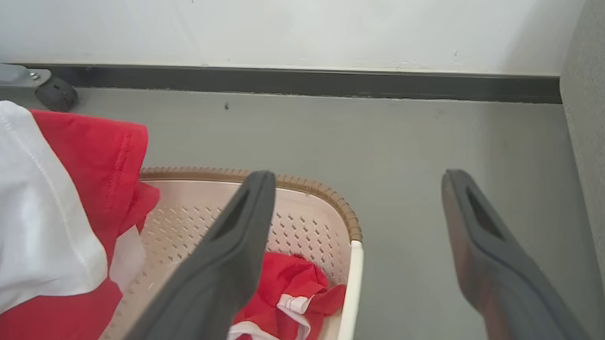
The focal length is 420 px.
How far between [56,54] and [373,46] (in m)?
0.550

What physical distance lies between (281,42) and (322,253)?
32.6 centimetres

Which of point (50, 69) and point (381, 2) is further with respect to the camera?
point (50, 69)

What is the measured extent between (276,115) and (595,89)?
44.0cm

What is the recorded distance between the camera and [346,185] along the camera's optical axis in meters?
0.542

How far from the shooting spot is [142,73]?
0.743 metres

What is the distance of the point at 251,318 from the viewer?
40.0 cm

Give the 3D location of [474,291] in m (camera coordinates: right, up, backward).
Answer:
(0.035, -0.025, -0.080)

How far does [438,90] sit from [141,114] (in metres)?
0.477

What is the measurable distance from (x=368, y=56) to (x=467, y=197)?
522mm

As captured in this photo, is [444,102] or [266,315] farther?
[444,102]

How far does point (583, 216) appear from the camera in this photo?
0.429 metres

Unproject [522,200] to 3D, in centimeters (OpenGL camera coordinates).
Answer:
(26.3, -3.6, -46.2)

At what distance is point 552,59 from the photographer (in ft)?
1.623

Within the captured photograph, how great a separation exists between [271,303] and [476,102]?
39.3 centimetres

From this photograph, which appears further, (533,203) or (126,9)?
(126,9)

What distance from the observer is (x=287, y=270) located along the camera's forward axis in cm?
44.3

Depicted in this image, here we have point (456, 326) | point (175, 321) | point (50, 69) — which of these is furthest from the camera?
point (50, 69)

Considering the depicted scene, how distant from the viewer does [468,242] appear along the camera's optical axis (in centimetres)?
8.0

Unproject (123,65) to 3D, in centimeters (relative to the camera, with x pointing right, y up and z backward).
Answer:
(-29.2, 17.3, -74.5)

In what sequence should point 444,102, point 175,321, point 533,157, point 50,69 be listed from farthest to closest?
point 50,69, point 444,102, point 533,157, point 175,321

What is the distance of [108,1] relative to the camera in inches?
25.48

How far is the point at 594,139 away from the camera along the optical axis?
31.7 cm
